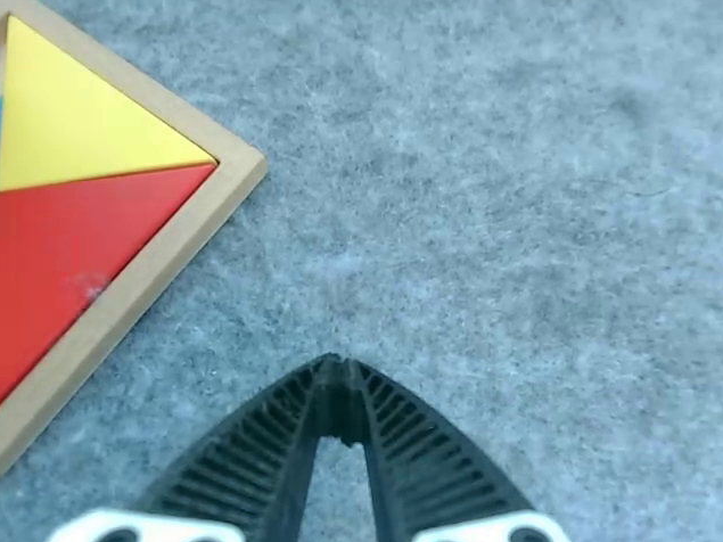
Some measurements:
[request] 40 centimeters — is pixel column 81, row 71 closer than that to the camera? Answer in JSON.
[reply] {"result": true}
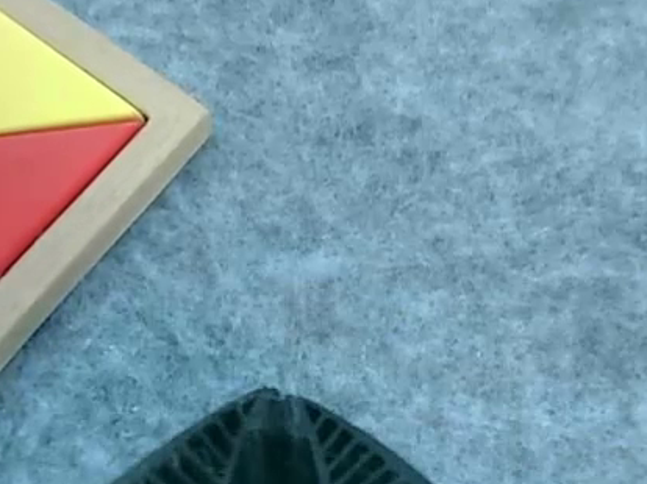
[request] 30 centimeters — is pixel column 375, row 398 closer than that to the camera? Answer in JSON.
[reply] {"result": true}
